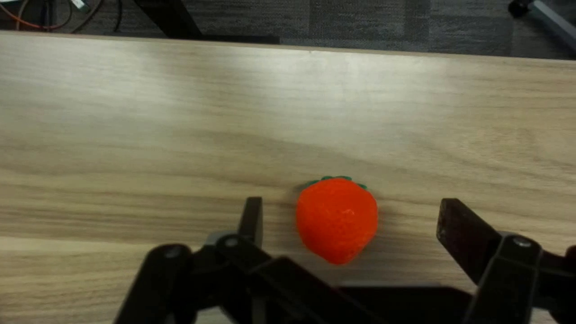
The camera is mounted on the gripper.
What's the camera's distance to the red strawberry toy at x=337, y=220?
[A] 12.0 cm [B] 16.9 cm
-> [B]
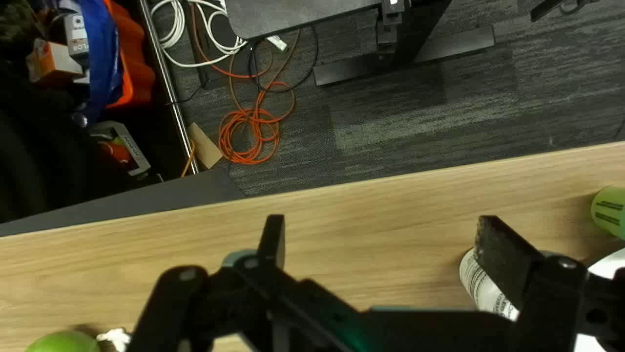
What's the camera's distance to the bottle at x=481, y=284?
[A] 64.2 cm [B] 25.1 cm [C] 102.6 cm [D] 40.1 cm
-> [B]
